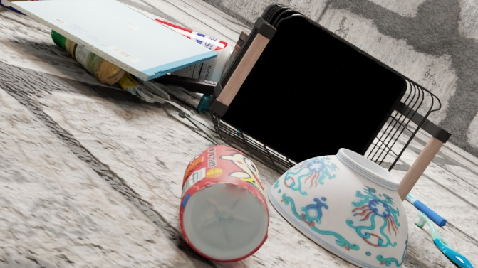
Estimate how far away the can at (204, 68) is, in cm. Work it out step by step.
Edge pixels: (154, 19), (229, 46)
True size across the line of sight ≈ 11.6 cm
Size in pixels = √((229 − 154)² + (46 − 19)²) = 80 px
Focal length ≈ 650 px
Depth = focal length × true size ÷ size in pixels = 650 × 11.6 ÷ 80 = 94.2 cm
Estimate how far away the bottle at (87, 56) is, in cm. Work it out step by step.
Edge pixels: (51, 37), (122, 77)
True size across the line of sight ≈ 9.7 cm
Size in pixels = √((122 − 51)² + (77 − 37)²) = 81 px
Depth = focal length × true size ÷ size in pixels = 650 × 9.7 ÷ 81 = 77.8 cm
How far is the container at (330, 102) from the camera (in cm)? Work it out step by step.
Edge pixels: (233, 59), (423, 172)
True size across the line of sight ≈ 25.5 cm
Size in pixels = √((423 − 233)² + (172 − 59)²) = 221 px
Depth = focal length × true size ÷ size in pixels = 650 × 25.5 ÷ 221 = 75.0 cm
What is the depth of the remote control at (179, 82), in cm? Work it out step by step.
Edge pixels: (150, 79), (213, 93)
True size across the line of sight ≈ 8.4 cm
Size in pixels = √((213 − 150)² + (93 − 79)²) = 65 px
Depth = focal length × true size ÷ size in pixels = 650 × 8.4 ÷ 65 = 84.0 cm
